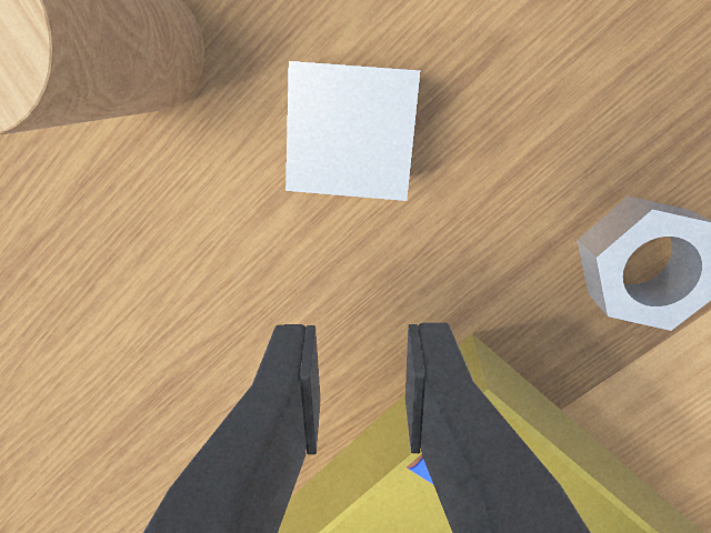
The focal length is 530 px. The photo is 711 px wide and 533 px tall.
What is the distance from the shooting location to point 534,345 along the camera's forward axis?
8.26 inches

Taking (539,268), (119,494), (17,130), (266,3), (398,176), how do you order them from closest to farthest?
(17,130)
(398,176)
(266,3)
(539,268)
(119,494)

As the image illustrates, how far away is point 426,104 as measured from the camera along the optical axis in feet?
0.60

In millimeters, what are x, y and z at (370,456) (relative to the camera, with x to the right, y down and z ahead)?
(6, 74, 208)

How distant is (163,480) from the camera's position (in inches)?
9.76

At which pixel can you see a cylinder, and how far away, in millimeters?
(94, 60), 118 millimeters

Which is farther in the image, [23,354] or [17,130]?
[23,354]

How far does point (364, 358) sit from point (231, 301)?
5.9 centimetres

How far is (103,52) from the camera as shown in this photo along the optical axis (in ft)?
0.40

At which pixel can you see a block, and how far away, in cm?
(350, 130), 15.2 cm

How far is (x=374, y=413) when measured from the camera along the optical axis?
0.23 m

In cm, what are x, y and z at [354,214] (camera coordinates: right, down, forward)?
(0.0, -1.9, 19.7)

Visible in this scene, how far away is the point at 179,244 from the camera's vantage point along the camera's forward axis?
0.21 m

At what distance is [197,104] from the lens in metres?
0.19

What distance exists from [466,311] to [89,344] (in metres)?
0.16

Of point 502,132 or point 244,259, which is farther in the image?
point 244,259

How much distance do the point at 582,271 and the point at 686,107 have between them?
64 millimetres

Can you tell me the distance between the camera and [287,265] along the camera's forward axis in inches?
8.13

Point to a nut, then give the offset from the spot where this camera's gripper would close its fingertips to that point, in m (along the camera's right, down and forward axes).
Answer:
(666, 288), offset (0.108, -0.014, 0.070)

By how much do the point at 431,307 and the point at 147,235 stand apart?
0.11 meters
